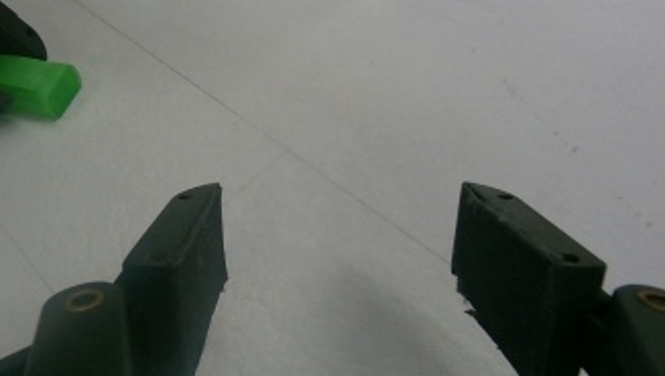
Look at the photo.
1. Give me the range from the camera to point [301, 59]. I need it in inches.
7.9 inches
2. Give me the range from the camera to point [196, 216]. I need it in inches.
3.3 inches
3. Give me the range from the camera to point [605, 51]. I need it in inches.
8.2 inches
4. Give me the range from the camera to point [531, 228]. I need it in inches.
3.2 inches
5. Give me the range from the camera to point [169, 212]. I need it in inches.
3.3 inches
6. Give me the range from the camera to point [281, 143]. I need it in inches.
6.9 inches
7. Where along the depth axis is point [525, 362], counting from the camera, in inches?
3.1 inches
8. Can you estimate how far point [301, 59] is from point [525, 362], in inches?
6.2 inches
